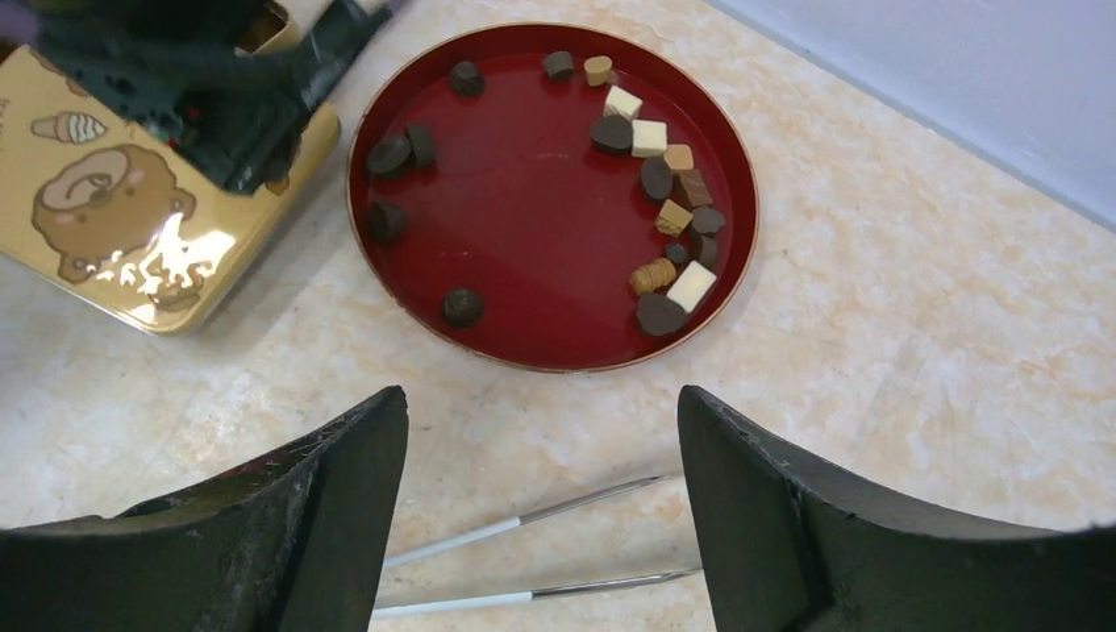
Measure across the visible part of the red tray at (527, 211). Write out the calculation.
True span ≈ 30.0 cm
Opposite edges: (350, 197), (757, 197)
Span in pixels = 757 − 350 = 407 px
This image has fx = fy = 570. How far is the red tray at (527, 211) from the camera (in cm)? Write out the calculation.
Depth = focal length × true span ÷ span in pixels = 570 × 30.0 ÷ 407 = 42.0 cm
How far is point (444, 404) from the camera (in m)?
0.372
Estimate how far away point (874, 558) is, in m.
0.060
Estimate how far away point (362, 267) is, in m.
0.400
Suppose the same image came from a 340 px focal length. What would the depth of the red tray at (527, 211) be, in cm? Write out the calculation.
Depth = focal length × true span ÷ span in pixels = 340 × 30.0 ÷ 407 = 25.1 cm
